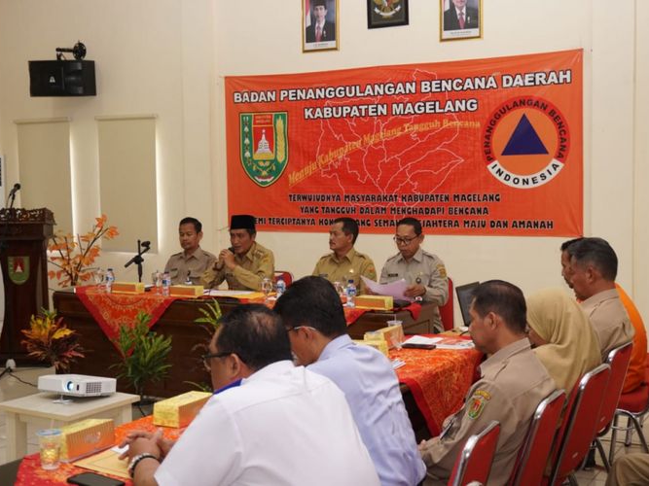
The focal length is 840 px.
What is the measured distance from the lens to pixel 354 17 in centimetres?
775

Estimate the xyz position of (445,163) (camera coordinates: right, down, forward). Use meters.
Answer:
(1.07, -0.70, 7.44)

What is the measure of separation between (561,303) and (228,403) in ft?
6.81

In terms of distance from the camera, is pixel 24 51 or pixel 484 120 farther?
pixel 24 51

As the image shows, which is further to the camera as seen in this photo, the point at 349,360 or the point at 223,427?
the point at 349,360

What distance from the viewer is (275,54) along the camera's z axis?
8.16 m

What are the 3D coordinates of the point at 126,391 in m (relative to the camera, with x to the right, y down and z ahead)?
(-1.38, 1.04, 5.92)

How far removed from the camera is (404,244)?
601cm

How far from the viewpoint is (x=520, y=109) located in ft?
23.3

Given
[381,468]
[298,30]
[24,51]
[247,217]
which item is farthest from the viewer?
[24,51]

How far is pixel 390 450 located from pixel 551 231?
4.84 m

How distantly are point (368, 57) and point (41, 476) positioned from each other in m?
5.94

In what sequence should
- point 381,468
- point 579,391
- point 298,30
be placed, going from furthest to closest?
point 298,30 > point 579,391 > point 381,468

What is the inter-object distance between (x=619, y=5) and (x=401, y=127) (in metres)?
2.07

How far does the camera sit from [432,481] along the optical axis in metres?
2.89

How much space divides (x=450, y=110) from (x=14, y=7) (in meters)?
5.43

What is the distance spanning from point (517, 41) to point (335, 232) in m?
2.39

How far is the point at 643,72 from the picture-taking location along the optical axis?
21.9ft

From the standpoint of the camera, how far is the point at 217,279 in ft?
22.1

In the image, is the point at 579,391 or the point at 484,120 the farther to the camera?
the point at 484,120

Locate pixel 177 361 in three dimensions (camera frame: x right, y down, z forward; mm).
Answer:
(-1016, 818, 5849)

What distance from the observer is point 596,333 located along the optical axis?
3934 mm

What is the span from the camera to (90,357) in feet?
20.5
